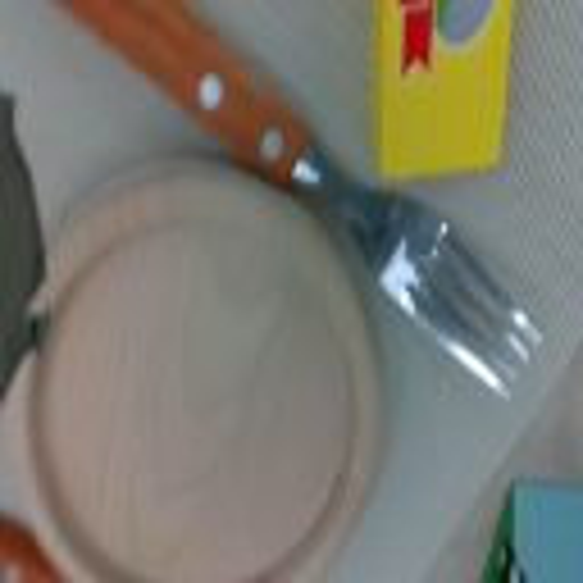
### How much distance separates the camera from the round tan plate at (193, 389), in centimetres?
21.3 cm

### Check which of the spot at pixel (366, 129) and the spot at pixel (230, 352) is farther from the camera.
the spot at pixel (230, 352)

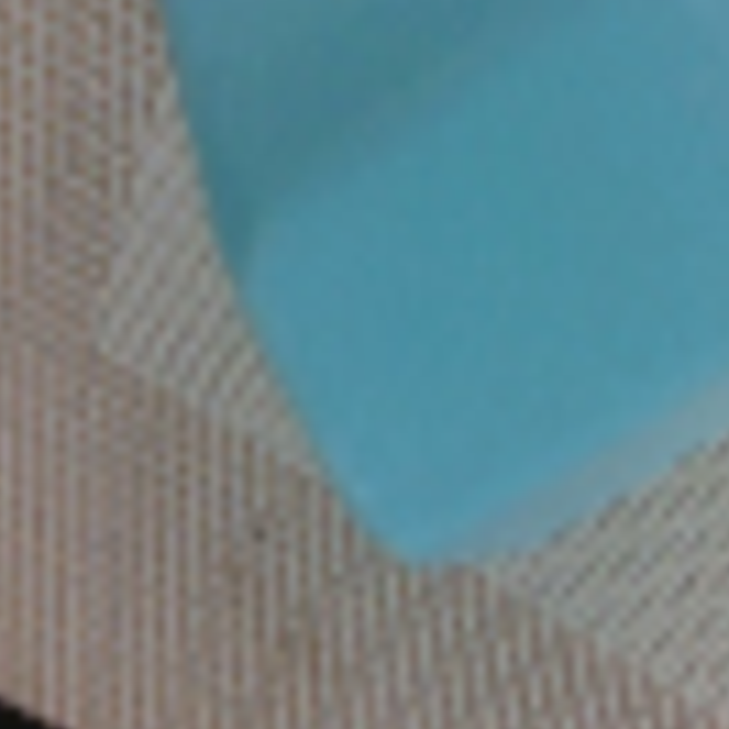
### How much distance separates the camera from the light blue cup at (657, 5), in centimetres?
5.4 cm

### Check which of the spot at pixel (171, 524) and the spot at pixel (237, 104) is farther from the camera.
the spot at pixel (171, 524)

